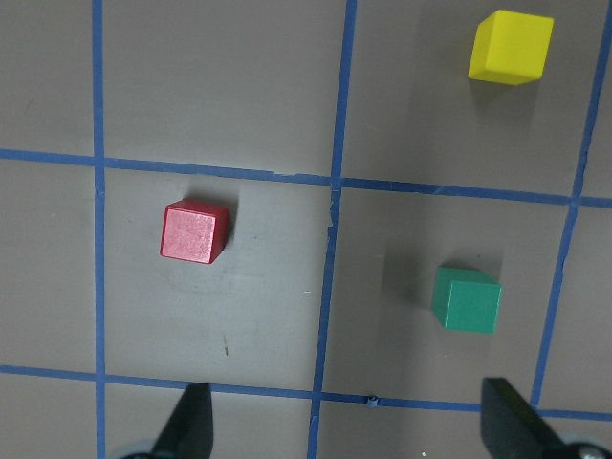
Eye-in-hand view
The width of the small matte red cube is 6.3 centimeters.
